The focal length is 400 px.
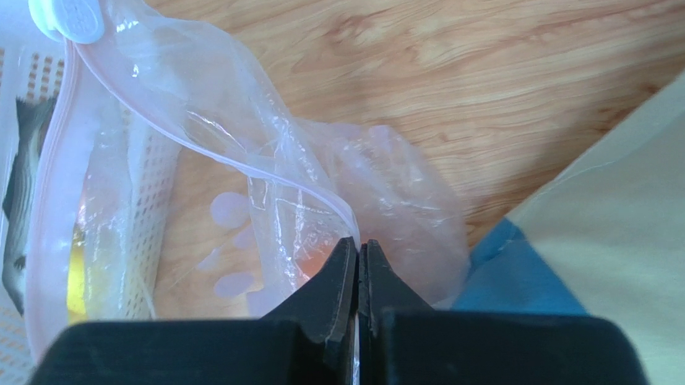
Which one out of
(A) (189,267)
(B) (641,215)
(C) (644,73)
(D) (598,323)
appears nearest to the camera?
(D) (598,323)

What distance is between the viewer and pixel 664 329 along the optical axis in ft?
0.576

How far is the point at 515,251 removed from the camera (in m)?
0.239

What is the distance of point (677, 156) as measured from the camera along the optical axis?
0.684 ft

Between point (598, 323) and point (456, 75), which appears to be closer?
point (598, 323)

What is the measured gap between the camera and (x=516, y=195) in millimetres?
327

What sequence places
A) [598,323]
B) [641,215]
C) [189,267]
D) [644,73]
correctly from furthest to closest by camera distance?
[189,267], [644,73], [641,215], [598,323]

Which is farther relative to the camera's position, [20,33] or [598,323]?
[20,33]

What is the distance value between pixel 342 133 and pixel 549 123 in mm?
171

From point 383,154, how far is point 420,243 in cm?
8.2

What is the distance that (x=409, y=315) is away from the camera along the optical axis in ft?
0.113

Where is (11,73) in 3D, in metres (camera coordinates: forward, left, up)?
(0.418, 0.337, 0.121)

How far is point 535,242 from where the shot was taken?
9.12 inches

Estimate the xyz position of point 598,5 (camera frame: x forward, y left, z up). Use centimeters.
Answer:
(30.1, -19.7, 14.4)

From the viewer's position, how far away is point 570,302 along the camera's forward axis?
19.5 centimetres

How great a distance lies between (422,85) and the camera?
335 mm

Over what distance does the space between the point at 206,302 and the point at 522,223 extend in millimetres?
308

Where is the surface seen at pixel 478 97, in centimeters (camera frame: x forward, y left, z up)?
(32.6, -11.3, 7.8)

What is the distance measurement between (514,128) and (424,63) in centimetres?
9.2

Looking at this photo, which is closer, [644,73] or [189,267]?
[644,73]

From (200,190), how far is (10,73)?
9.22 inches

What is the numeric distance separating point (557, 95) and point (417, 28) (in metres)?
0.126

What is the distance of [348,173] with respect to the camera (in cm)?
33.9
